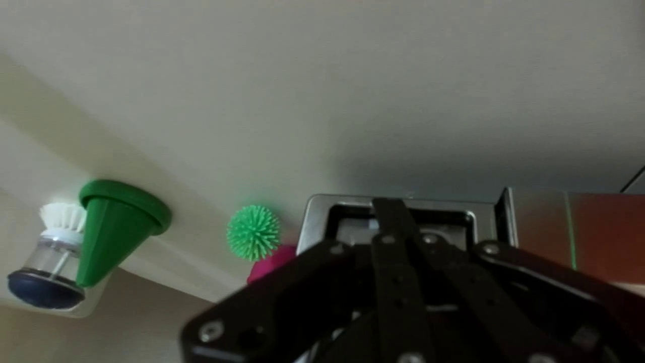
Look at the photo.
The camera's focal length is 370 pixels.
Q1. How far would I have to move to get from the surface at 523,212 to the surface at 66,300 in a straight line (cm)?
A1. 34.8 cm

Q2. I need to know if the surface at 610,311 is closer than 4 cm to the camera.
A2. Nope

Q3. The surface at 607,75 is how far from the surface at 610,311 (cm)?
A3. 8.6 cm

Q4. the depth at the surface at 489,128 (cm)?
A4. 16.4 cm

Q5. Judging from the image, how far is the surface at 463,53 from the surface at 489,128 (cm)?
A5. 4.3 cm

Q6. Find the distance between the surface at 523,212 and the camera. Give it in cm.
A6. 15.1 cm

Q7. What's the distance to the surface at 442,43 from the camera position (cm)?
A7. 13.4 cm

